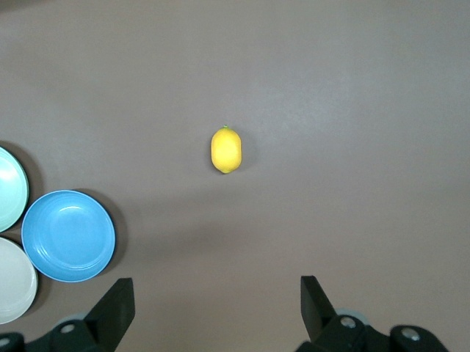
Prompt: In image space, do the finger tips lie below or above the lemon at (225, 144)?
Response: In the picture, the finger tips are below the lemon at (225, 144).

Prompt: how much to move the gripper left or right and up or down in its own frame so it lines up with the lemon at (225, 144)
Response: Go 0.6 cm to the left and 7.7 cm up.

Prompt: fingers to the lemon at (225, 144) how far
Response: I'd put it at 38.9 cm.

